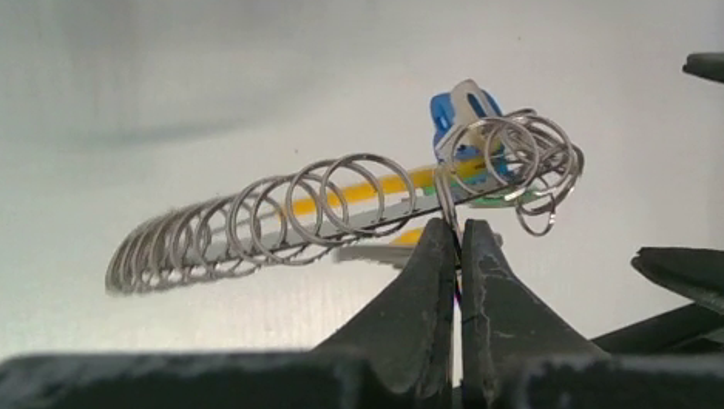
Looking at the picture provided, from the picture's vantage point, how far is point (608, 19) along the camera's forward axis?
36.3 centimetres

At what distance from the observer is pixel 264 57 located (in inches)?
11.45

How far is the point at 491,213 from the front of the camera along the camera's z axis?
1.152 ft

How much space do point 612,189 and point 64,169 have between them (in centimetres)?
28.4

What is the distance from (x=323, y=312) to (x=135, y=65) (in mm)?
135

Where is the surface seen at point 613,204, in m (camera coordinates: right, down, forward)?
(0.152, 0.000, 0.385)

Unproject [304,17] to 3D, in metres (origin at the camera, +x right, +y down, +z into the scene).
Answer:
(-0.024, -0.082, 0.295)

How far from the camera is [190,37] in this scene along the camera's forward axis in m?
0.278

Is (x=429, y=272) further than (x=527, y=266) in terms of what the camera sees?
No

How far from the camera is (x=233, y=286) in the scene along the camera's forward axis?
30.2cm

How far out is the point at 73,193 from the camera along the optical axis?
271 millimetres

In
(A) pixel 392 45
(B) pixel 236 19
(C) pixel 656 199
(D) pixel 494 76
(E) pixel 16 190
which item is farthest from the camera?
(C) pixel 656 199

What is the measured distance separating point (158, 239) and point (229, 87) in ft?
0.222

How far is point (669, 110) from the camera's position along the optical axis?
0.394 m

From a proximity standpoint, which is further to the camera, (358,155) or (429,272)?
(358,155)

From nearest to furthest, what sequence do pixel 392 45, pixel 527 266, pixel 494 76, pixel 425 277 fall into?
pixel 425 277 → pixel 392 45 → pixel 494 76 → pixel 527 266

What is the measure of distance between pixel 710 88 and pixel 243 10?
12.05 inches

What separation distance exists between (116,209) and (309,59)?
0.325 feet

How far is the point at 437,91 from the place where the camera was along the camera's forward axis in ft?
1.068

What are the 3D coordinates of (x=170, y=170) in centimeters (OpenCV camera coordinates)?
(-7.6, -1.4, 28.4)

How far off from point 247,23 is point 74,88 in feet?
0.229

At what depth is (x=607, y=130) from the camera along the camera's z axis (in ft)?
1.231

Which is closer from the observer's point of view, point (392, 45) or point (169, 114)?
point (169, 114)
